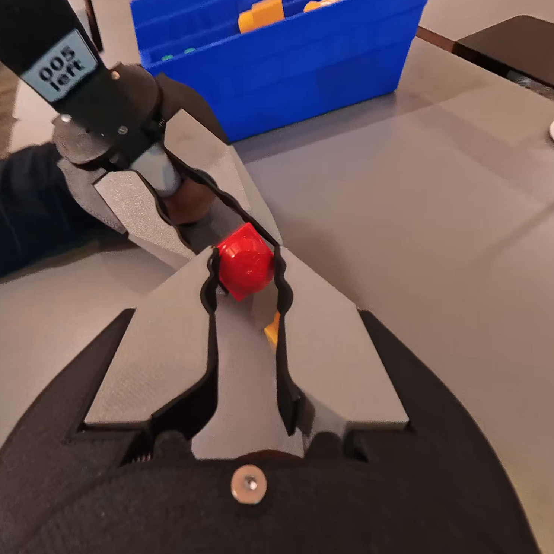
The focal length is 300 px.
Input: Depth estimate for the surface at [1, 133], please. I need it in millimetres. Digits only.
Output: 2050
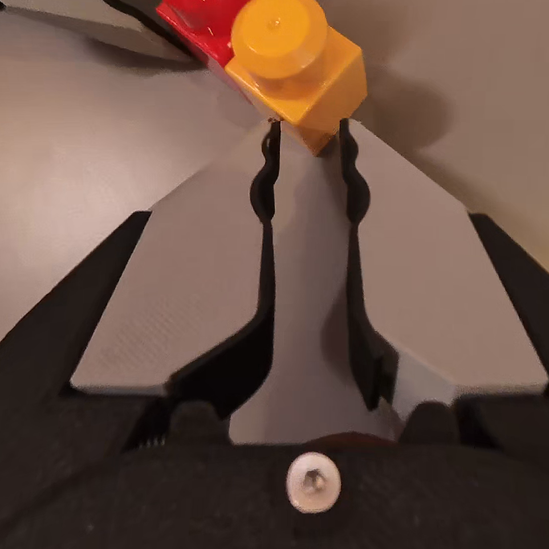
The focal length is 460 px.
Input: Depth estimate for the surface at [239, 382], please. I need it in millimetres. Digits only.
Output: 78
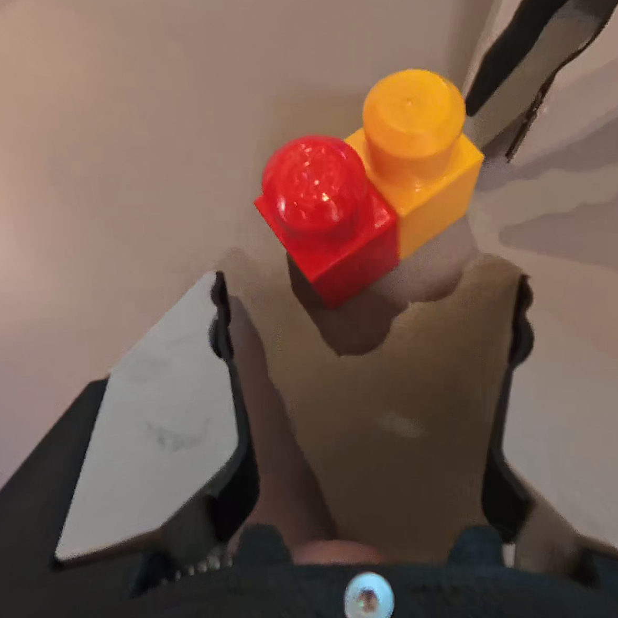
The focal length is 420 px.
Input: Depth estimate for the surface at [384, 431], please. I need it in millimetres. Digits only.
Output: 141
